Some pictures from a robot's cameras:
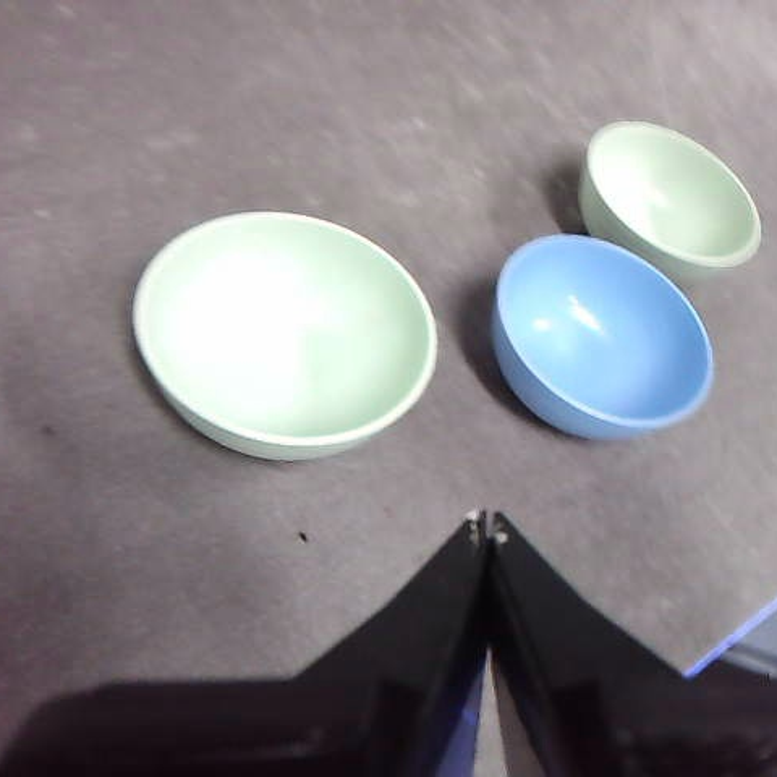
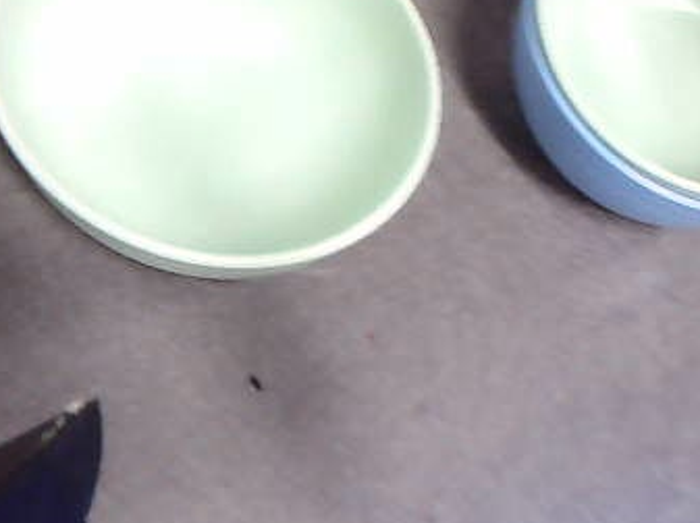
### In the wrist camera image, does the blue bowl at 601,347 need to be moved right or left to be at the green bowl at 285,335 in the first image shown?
left

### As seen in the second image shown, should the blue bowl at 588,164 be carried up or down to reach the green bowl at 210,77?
up

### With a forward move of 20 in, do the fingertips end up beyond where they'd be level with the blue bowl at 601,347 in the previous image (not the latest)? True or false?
true

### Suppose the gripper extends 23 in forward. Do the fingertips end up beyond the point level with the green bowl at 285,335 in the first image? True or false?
true

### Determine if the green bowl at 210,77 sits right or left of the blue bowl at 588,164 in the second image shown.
left

